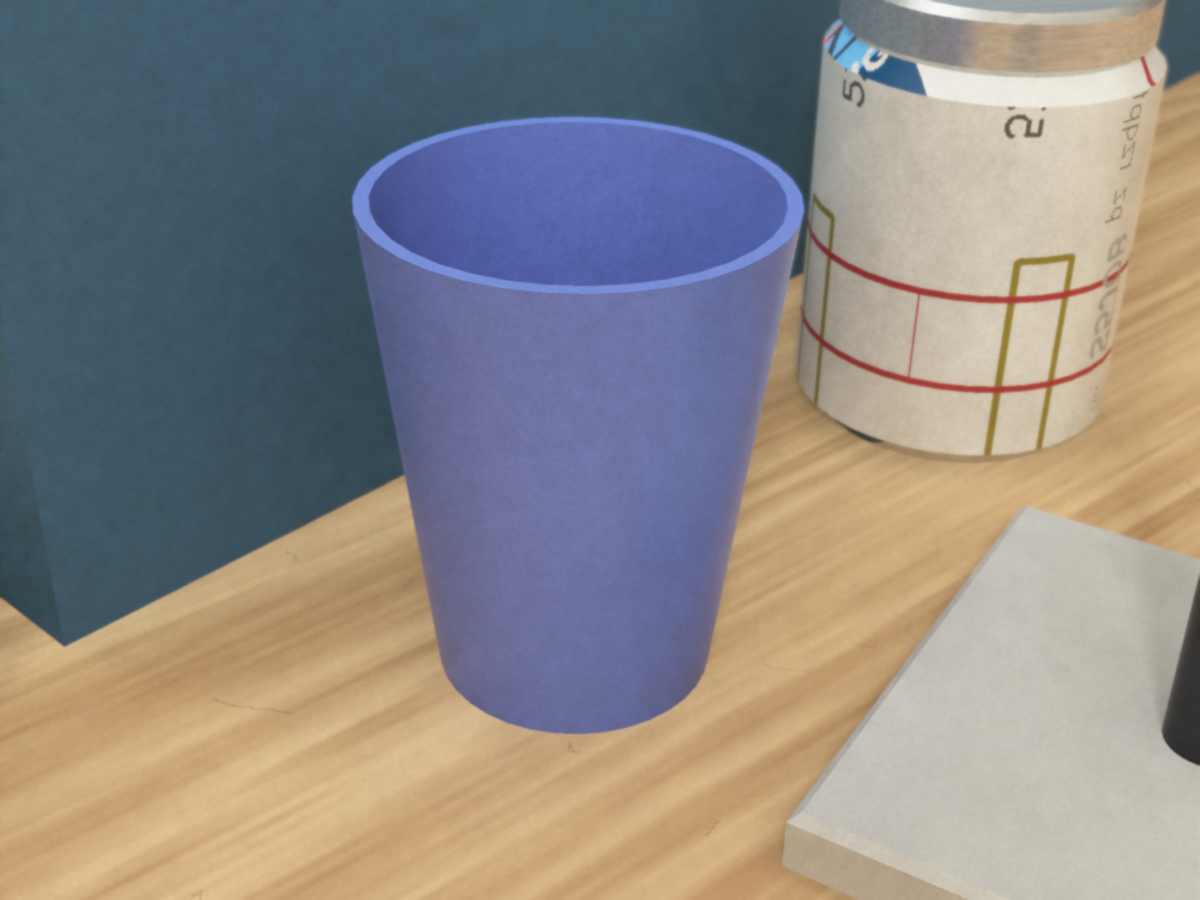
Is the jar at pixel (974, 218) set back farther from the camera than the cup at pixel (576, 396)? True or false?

True

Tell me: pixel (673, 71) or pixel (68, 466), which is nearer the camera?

Pixel (68, 466)

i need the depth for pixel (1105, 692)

33.7 cm

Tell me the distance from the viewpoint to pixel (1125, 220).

41.4 cm

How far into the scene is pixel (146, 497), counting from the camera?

37.0 cm

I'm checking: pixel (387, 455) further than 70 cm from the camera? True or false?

False

